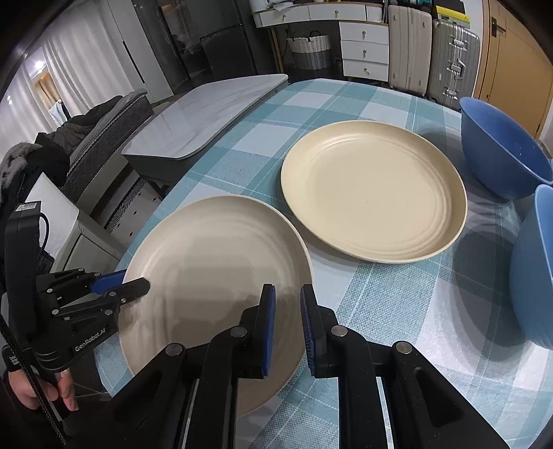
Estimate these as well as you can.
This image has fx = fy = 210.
<question>Work out how far point (x=368, y=255) is from the camera's viewpoint. No need to be exact.</question>
<answer>Approx. 17 cm</answer>
<question>What's the depth of point (x=341, y=176) in this frame? No need to be exact.</question>
<answer>Approx. 22 cm</answer>
<question>How far away from the viewer does point (x=120, y=136) sit? No need to be exact.</question>
<answer>Approx. 95 cm</answer>
